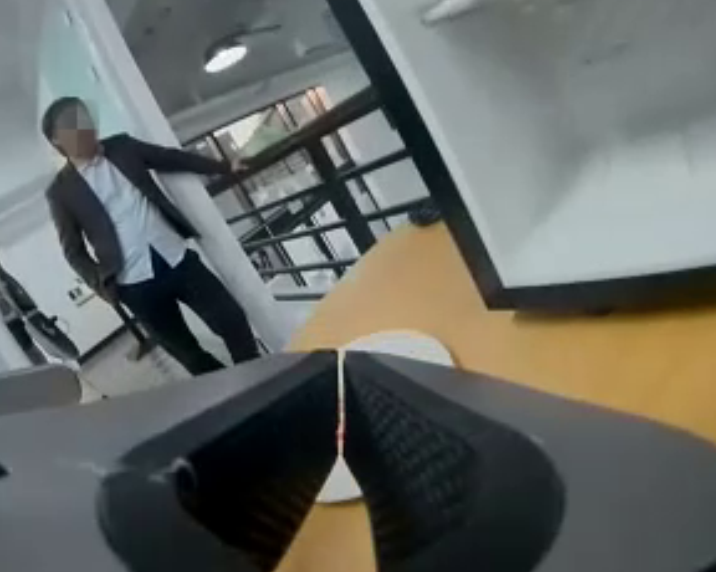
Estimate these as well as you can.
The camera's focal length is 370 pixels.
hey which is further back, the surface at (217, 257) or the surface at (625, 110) surface at (217, 257)
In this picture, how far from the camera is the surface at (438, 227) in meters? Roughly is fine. 0.49
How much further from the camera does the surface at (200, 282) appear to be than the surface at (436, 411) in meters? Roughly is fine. 1.43
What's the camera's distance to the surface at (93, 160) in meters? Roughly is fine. 1.21
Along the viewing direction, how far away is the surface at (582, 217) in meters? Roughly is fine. 0.24
